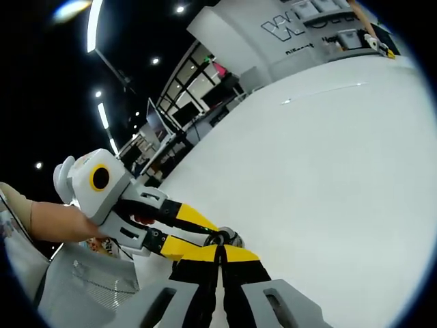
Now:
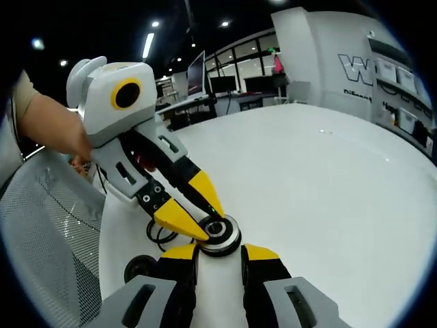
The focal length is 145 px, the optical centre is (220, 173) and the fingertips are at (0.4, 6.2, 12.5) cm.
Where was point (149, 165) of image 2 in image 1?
[149, 220]
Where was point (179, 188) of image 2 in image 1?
[176, 226]
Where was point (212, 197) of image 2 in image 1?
[200, 219]
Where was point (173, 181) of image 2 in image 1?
[168, 222]
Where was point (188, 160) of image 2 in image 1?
[169, 201]
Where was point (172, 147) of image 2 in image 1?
[155, 197]
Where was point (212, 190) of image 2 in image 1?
[197, 215]
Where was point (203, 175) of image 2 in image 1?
[185, 206]
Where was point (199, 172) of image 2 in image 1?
[181, 206]
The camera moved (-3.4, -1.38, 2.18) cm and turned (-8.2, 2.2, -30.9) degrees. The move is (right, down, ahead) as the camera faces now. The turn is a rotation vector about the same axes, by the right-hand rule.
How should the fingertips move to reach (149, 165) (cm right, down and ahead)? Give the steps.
Match in image 1: (149, 220)
Lens distortion: too large to triangulate
Depth by eye: about 14.9 cm
Right of the camera: about -8.0 cm
Down from the camera: about -0.9 cm
Offset = (right, down, depth) - fingertips = (-8.0, -0.9, 14.9) - (0.4, 6.2, 12.5) = (-8.4, -7.1, 2.4) cm
Between the fingers? no
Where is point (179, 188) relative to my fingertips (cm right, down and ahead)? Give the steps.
Match in image 1: (176, 226)
Lens distortion: too large to triangulate
Depth by eye: about 13.7 cm
Right of the camera: about -4.0 cm
Down from the camera: about 1.5 cm
Offset = (right, down, depth) - fingertips = (-4.0, 1.5, 13.7) - (0.4, 6.2, 12.5) = (-4.4, -4.7, 1.2) cm
Between the fingers? no
